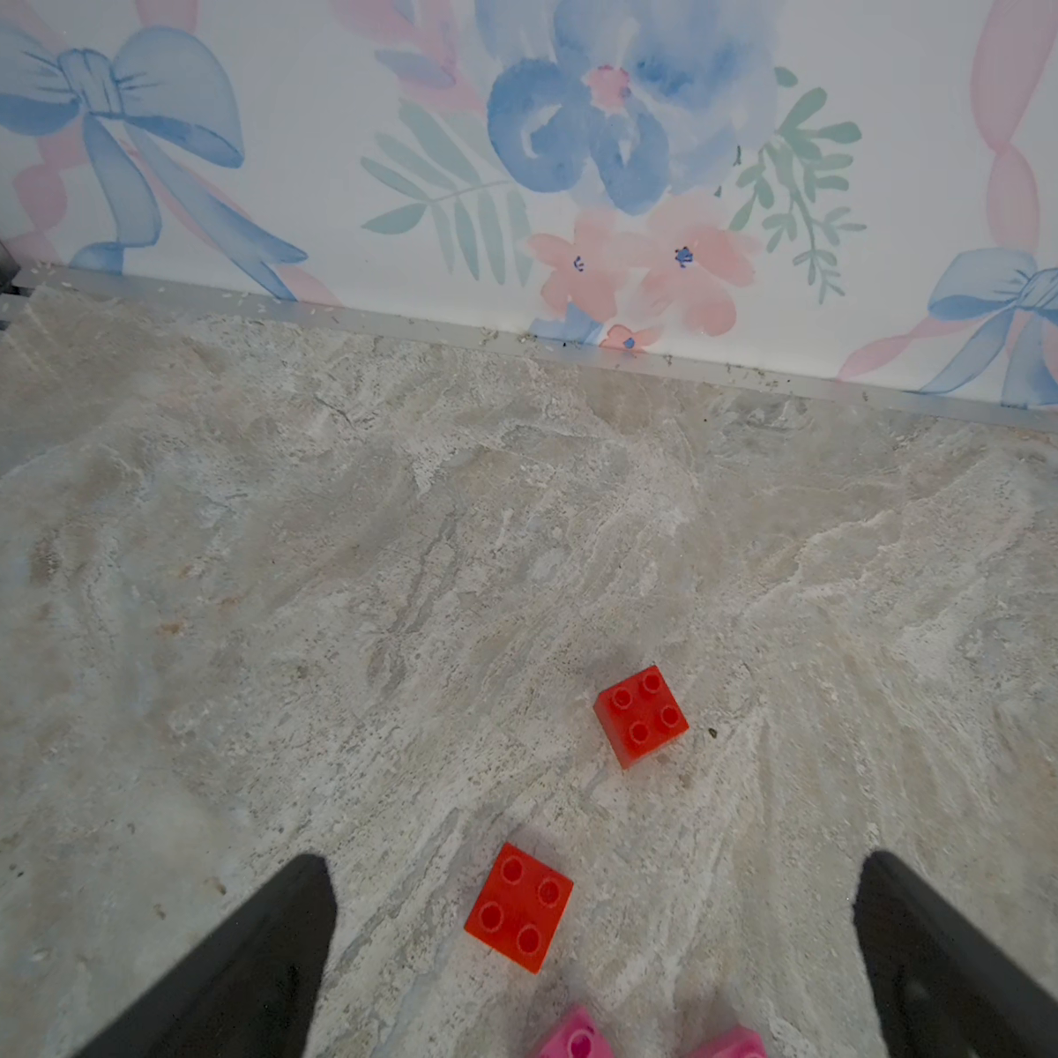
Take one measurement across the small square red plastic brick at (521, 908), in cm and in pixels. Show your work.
Real size ≈ 3.1 cm
Opposite edges: (482, 889), (557, 926)
Apparent size = √((557 − 482)² + (926 − 889)²) = 84 px
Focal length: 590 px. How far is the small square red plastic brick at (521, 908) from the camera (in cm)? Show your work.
Distance from the camera = focal length × real size / apparent size = 590 × 3.1 / 84 = 21.8 cm
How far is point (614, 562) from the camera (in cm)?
32.6
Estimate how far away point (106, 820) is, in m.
0.236
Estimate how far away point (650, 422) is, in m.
0.379
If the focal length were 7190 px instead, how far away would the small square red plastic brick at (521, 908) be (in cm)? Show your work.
Distance from the camera = focal length × real size / apparent size = 7190 × 3.1 / 84 = 265.3 cm
